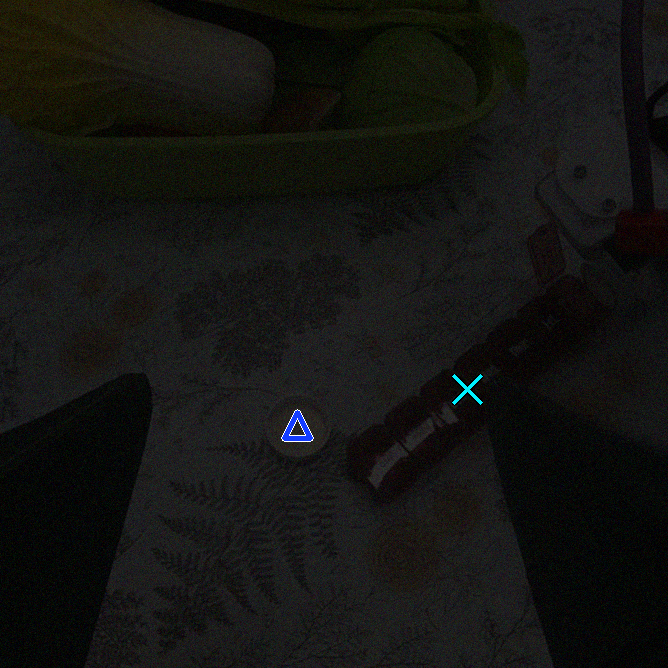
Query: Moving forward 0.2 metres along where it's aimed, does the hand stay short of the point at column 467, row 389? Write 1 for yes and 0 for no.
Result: 0
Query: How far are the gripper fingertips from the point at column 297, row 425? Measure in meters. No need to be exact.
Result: 0.21 metres from the fingertips.
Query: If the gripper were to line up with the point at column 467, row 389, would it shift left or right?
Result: Right, no doubt.
